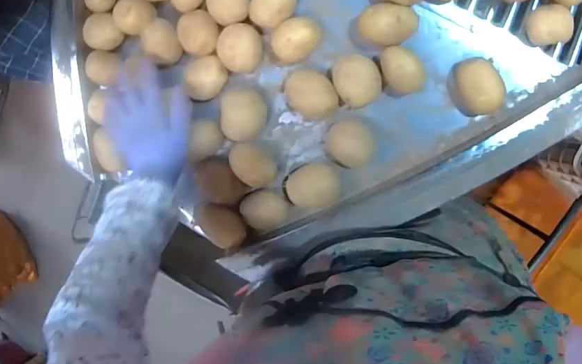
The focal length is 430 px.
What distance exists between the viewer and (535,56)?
505 mm

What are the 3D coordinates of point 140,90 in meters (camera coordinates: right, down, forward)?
(-0.193, -0.111, 0.519)

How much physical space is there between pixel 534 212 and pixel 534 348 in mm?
1024

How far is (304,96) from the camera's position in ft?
1.73

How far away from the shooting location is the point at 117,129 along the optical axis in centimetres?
53.0

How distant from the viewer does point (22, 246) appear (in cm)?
146.6

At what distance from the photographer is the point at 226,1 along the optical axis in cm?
52.6

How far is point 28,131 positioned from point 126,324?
4.614 feet

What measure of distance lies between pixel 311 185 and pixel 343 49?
0.18 metres

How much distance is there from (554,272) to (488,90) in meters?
0.87

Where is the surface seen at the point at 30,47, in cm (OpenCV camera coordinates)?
(-39.4, -18.1, 53.7)

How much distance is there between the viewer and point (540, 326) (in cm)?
25.6

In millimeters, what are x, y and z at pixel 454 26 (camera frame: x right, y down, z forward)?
(218, -198, 512)

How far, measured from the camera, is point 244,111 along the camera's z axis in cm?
55.3

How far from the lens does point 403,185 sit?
0.53 meters

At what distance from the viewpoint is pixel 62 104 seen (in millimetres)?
576
